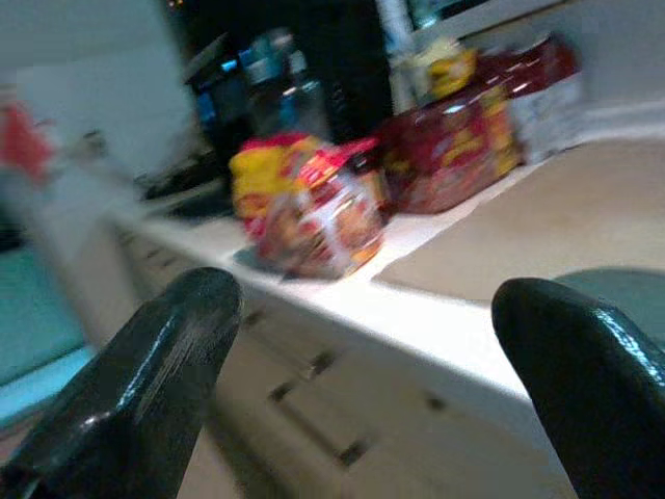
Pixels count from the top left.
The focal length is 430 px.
> Find the depth of the spot at <426, 286>. Report lengths in cm.
35.2 cm
> How far is the spot at <624, 390> from where the picture was taken? Report lengths in cm.
6.2 cm
> Give me the depth of the spot at <370, 159>. Report lengths in cm.
50.3 cm
> Can you tell how far the spot at <253, 271> is from the camera? Report lengths in cm.
51.8 cm
> What's the distance between the spot at <370, 159> and the spot at <624, 390>? Report lengths in cm.
46.0 cm
> what depth is the spot at <265, 281> at
Report lengths in cm.
47.4 cm
> how far away is the spot at <554, 45> from the camera in this shot
Report lengths in cm.
59.7 cm
> Please compute the straight-line distance between the spot at <253, 271> and the spot at <139, 365>. Report lengths in cm.
46.2 cm
